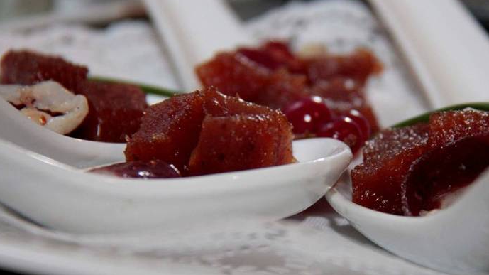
Q: distance between the white ceramic spoon located at column 486, row 212 and the red berry located at column 307, row 114? No need to be exact. Say it as you would aloud. nine centimetres
Which is nearer to us in this shot, the red berry located at column 307, row 114 or the white ceramic spoon located at column 486, row 212? the white ceramic spoon
